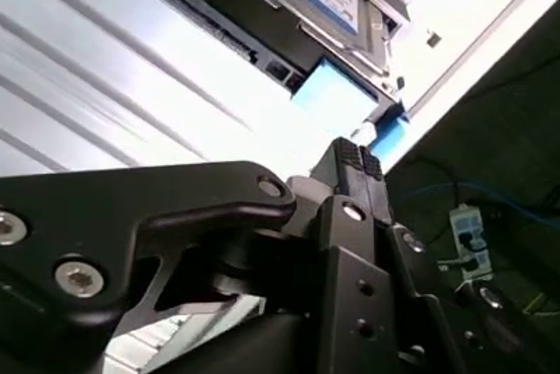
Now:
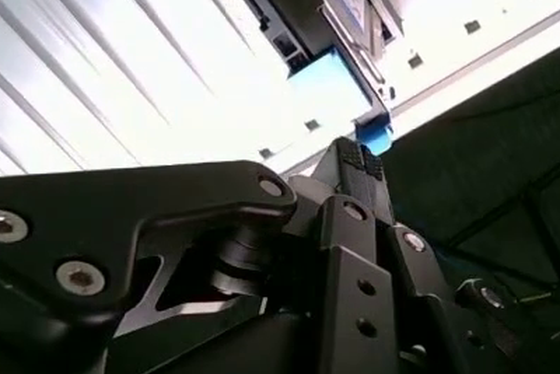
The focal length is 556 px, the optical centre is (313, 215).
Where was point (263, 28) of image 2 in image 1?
[253, 61]
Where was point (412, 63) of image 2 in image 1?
[431, 43]
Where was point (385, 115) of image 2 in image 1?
[396, 107]
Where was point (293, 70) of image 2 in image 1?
[293, 90]
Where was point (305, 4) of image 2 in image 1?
[285, 27]
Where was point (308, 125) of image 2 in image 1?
hidden
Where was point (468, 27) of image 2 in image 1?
out of view
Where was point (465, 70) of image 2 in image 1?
[487, 32]
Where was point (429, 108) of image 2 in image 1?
[461, 81]
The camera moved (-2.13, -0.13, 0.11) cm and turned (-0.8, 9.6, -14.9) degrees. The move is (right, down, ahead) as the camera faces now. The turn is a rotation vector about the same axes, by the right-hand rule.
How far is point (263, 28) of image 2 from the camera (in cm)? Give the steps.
Match in image 1: (253, 61)
Lens distortion: small
Without the rotation = (253, 61) rotated by (0.8, -9.6, 14.9) degrees = (201, 26)
Disparity in x = 201 - 263 = -62 px
Pixels from centre = 201 - 313 = -112 px
Depth = (focal length * move right - pixels from centre * move ahead) / disparity = (556 * (-2.13) - (-112) * 0.11) / (-62) = (-1184.28 - (-12.32)) / (-62) = -1171.96 / (-62) = 18.9 cm
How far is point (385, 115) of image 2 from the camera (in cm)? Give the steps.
Match in image 1: (396, 107)
Lens distortion: small
Without the rotation = (396, 107) rotated by (0.8, -9.6, 14.9) degrees = (329, 113)
Disparity in x = 329 - 385 = -56 px
Pixels from centre = 329 - 313 = 16 px
Depth = (focal length * move right - pixels from centre * move ahead) / disparity = (556 * (-2.13) - 16 * 0.11) / (-56) = (-1184.28 - 1.76) / (-56) = -1186.04 / (-56) = 21.2 cm
